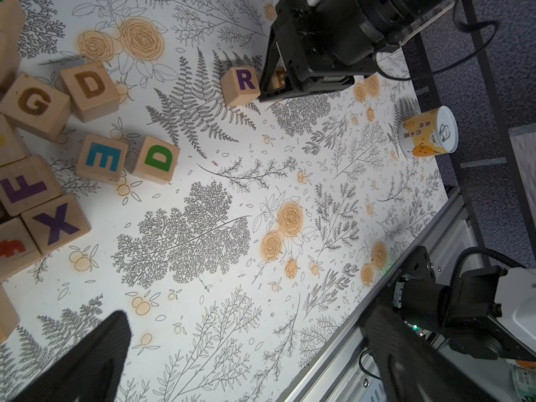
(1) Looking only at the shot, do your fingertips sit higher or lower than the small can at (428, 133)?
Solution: In the shot, the fingertips appear lower than the small can at (428, 133).
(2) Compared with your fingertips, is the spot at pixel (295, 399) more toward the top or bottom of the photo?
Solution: The spot at pixel (295, 399) is nearer the bottom of the photo than the fingertips.
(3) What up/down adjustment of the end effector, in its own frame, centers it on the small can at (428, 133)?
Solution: Go 0.034 meters down.
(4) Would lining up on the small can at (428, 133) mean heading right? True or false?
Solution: True.
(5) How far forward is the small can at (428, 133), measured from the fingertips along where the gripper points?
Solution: Estimated 0.334 meters.
